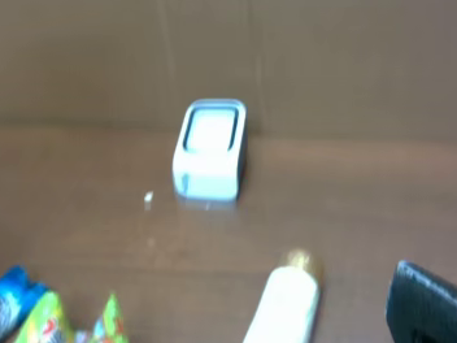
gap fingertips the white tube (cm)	32
